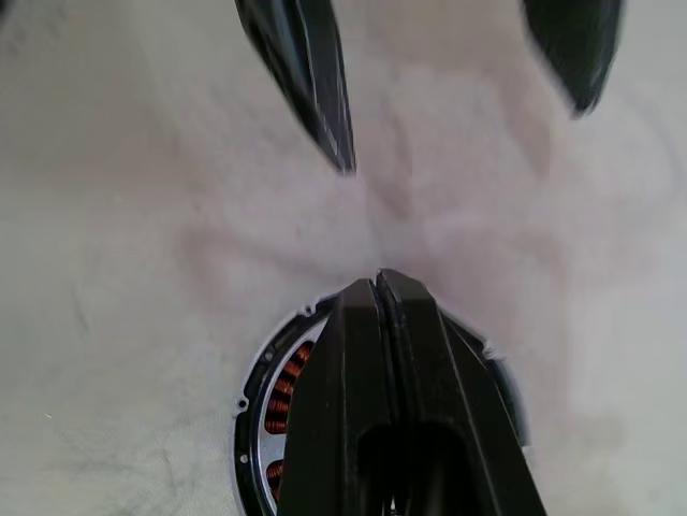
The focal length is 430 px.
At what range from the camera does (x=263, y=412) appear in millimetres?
128

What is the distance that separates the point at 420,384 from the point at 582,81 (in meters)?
0.109

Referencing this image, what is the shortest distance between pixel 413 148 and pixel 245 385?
0.119 meters

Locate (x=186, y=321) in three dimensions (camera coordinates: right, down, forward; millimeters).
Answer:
(-53, 23, 148)

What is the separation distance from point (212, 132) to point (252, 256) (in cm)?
5.5

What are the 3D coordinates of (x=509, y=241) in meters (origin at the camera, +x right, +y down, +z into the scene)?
(0.072, -0.007, 0.179)

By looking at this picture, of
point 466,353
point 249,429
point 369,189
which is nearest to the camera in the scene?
point 466,353

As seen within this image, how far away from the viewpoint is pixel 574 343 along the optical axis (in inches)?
6.63

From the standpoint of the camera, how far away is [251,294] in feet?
0.505

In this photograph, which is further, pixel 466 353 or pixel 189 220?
pixel 189 220

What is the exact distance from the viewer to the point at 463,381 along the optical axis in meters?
0.063

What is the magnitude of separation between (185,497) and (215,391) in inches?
1.29

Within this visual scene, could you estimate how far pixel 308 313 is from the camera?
13.8cm

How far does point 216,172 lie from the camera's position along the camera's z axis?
0.166m

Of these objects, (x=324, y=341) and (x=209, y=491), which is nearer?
(x=324, y=341)

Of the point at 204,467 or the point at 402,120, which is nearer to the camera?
the point at 204,467

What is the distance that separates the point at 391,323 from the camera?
0.241 feet

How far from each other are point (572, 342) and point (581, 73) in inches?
4.01

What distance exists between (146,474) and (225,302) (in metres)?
0.060

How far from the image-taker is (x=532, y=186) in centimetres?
19.0

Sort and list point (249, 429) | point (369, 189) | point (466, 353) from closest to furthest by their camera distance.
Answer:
point (466, 353) < point (249, 429) < point (369, 189)

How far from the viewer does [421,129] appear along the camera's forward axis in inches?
7.41

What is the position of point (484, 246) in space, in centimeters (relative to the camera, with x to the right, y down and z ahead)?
(6.1, -0.4, 17.6)
